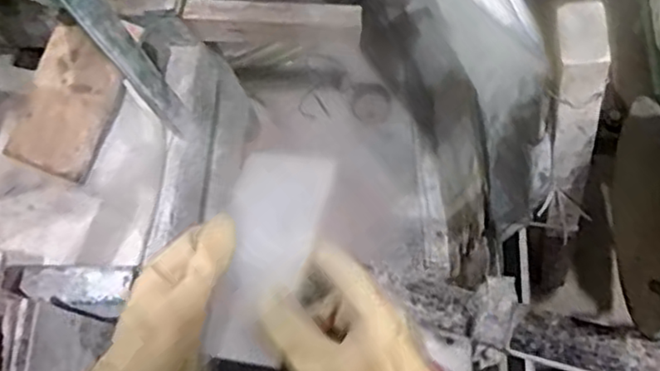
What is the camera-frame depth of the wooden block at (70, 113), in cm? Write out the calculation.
Opposite edges: (81, 28), (24, 163)
True size across the line of sight ≈ 21.6 cm
Size in pixels = √((81 - 24)² + (163 - 28)²) = 147 px
Focal length ≈ 660 px
Depth = focal length × true size / size in pixels = 660 × 21.6 / 147 = 97.0 cm
